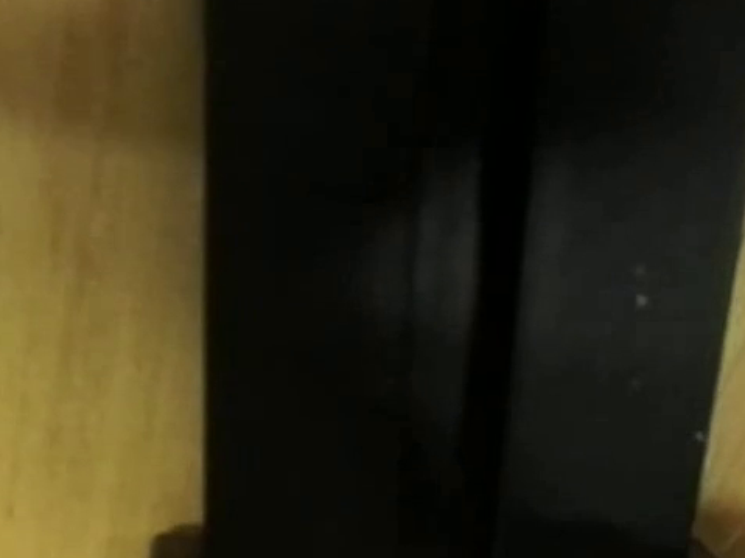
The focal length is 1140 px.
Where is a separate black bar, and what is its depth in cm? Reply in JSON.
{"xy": [658, 39], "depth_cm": 12.4}
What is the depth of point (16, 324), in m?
0.155
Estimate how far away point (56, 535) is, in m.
0.165
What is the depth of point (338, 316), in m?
0.136
